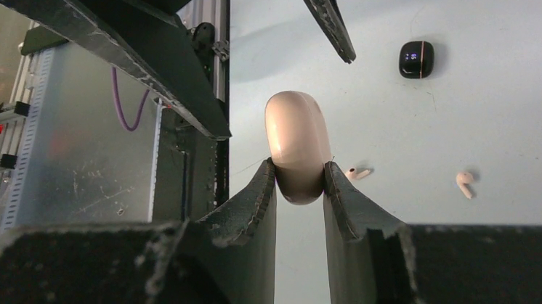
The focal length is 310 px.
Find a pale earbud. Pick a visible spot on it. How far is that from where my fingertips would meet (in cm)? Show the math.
Where the fingertips would meet: at (303, 167), depth: about 14.9 cm
Pale earbud: at (465, 178), depth: about 36.6 cm
Forward = object depth - fingertip depth = 36.6 - 14.9 = 21.7 cm
Right of the fingertips: about 19.0 cm
Down from the fingertips: about 3.9 cm
Total distance = sqrt(forward^2 + right^2 + down^2) = sqrt(21.7^2 + 19.0^2 + 3.9^2) = 29.1 cm
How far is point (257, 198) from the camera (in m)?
0.096
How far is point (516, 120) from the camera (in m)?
0.372
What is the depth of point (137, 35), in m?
0.133
